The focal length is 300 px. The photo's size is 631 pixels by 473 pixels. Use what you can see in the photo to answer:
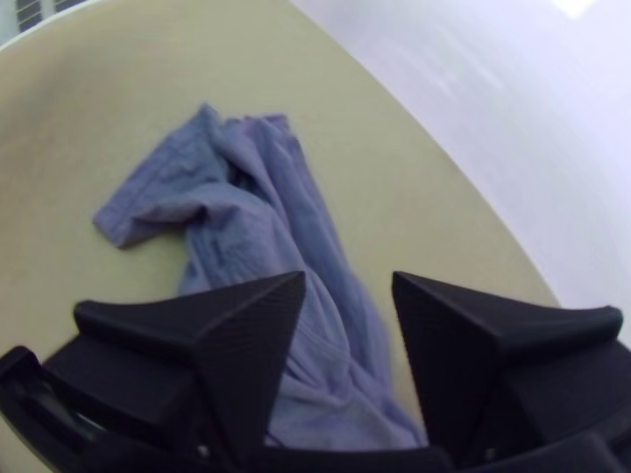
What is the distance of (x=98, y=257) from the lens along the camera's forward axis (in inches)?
8.60

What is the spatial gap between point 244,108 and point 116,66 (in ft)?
0.657

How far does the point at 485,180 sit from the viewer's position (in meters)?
0.490

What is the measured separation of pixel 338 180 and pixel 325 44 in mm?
271

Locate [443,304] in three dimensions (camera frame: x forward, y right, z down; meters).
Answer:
(0.063, 0.029, 0.016)

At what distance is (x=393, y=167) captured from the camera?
36.4cm

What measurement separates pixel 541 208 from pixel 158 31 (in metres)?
0.706

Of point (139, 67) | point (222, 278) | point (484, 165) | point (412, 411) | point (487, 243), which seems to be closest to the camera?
point (222, 278)

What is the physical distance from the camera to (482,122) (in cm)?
43.3

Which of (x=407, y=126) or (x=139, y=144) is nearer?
(x=139, y=144)

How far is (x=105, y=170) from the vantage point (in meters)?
0.245

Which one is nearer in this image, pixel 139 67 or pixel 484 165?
pixel 139 67

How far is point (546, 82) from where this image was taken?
0.310 m

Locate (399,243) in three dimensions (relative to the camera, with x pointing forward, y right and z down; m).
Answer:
(0.323, 0.092, 0.008)

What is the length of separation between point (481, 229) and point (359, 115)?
0.767ft

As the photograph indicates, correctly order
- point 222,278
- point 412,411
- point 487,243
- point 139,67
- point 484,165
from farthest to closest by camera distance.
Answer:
1. point 484,165
2. point 487,243
3. point 139,67
4. point 412,411
5. point 222,278

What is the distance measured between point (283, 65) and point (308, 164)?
0.175 m

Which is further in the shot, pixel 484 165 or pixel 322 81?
pixel 484 165

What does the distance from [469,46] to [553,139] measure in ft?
0.685

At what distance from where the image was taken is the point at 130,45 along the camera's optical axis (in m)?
0.302

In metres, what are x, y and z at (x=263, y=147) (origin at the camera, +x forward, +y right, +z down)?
(0.279, -0.052, -0.084)

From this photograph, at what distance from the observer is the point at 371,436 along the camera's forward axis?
21.6 centimetres

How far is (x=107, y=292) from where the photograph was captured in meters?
0.212
